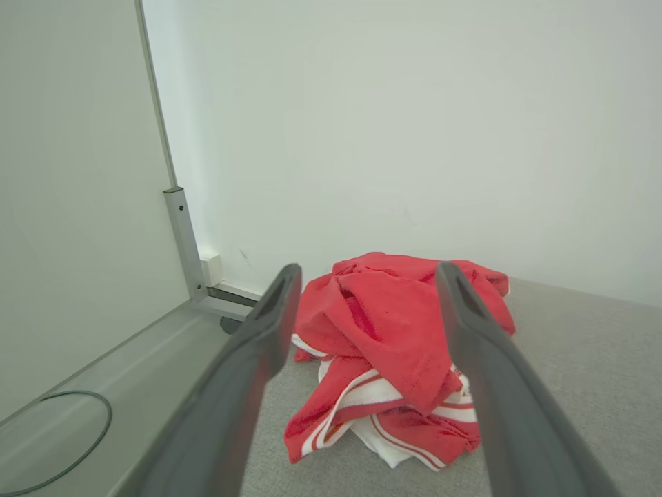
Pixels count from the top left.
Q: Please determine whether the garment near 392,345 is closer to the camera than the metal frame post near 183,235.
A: yes
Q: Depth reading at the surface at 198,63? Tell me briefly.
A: That's 80.1 cm.
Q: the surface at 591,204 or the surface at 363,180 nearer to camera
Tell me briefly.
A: Closer: the surface at 591,204
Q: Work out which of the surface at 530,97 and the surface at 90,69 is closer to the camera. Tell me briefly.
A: The surface at 530,97 is nearer.
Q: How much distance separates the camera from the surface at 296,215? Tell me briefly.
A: I'd estimate 81.3 cm.
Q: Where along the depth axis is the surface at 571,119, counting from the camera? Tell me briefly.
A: About 49.1 cm from the camera.
